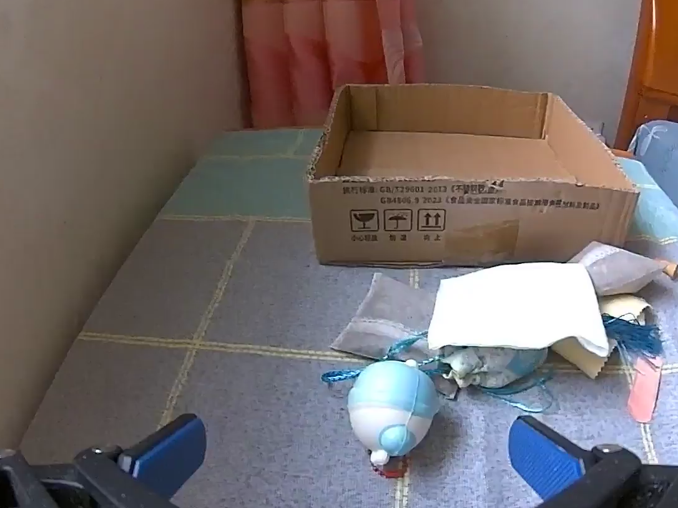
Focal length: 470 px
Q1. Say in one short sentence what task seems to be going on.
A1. A two-armed gripper setup seems to be about to pick up small items and put them in a box.

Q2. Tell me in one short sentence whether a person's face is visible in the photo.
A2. No, no person's face is visible.

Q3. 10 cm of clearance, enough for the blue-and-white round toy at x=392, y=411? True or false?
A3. True

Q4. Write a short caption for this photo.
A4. Grippers facing assorted items and a cardboard box

